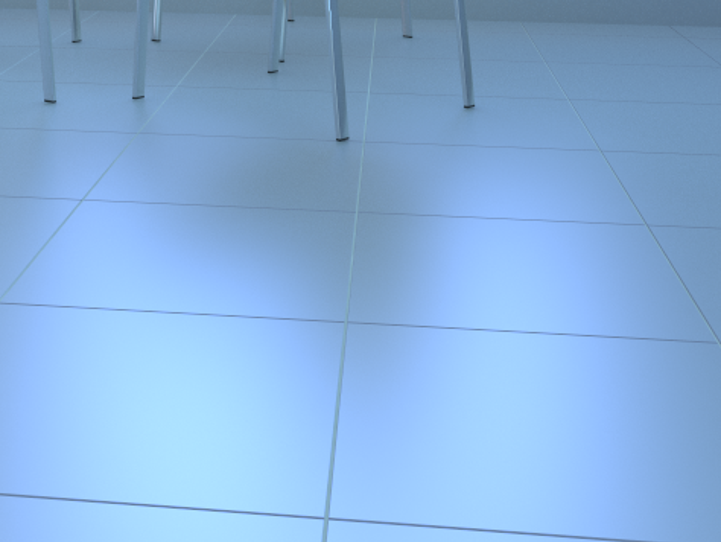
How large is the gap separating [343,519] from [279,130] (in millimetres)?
1230

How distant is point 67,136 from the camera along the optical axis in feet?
6.71

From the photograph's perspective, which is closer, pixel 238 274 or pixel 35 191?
pixel 238 274

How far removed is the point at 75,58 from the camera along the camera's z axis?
8.84 feet

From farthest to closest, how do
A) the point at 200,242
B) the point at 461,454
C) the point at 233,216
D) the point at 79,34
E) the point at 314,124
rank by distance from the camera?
1. the point at 79,34
2. the point at 314,124
3. the point at 233,216
4. the point at 200,242
5. the point at 461,454

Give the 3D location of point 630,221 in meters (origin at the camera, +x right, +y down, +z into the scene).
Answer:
(0.33, -0.06, 1.72)

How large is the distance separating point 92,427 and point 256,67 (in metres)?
1.65

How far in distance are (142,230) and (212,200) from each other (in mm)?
159

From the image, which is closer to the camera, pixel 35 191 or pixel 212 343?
pixel 212 343

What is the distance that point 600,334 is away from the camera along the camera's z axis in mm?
1342

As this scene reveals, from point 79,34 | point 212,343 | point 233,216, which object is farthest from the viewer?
point 79,34

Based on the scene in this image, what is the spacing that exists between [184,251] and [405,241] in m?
0.26

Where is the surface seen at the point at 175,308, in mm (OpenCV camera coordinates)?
(-186, 38, 1355)

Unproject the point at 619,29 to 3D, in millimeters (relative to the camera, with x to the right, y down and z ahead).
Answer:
(615, -576, 3268)

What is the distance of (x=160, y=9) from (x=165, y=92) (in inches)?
22.2

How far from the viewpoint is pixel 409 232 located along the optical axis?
64.4 inches

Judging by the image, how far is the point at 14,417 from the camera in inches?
43.2

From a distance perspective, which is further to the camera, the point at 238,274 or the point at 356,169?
the point at 356,169

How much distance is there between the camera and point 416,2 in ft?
11.0

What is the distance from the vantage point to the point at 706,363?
1286 millimetres

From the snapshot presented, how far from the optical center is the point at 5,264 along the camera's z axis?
4.79 ft

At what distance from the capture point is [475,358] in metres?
1.27

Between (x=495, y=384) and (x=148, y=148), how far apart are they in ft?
3.05
